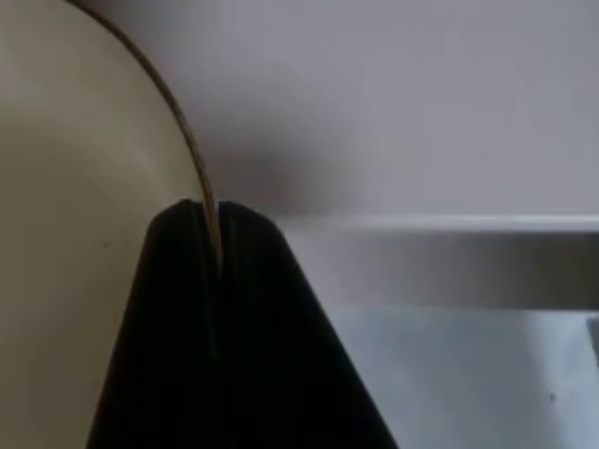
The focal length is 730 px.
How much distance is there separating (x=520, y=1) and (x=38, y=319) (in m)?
0.15

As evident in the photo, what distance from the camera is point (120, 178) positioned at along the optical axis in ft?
0.52

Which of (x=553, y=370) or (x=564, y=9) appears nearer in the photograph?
(x=564, y=9)

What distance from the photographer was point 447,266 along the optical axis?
0.46 m

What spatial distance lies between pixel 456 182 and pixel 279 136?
49 mm

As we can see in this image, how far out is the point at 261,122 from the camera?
20.8 cm

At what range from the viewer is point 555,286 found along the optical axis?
0.46 m

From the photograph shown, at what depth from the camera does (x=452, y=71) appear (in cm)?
20.9

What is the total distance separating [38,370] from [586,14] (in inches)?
6.63

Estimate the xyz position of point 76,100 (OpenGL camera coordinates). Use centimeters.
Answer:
(-5.1, 2.9, -16.1)

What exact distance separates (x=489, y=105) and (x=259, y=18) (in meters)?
0.07

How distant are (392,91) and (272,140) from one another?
0.04m

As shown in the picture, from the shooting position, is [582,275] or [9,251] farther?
[582,275]

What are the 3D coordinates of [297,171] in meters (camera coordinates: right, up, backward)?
(-0.001, 0.015, -0.207)

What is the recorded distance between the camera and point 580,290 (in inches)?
18.02

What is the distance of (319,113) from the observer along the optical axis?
208 millimetres

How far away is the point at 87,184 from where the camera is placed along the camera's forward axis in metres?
0.16

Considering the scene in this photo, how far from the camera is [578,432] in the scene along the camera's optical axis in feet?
1.78

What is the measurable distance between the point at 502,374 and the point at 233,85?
404mm

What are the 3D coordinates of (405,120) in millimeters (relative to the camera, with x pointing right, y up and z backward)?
(28, 28, -207)
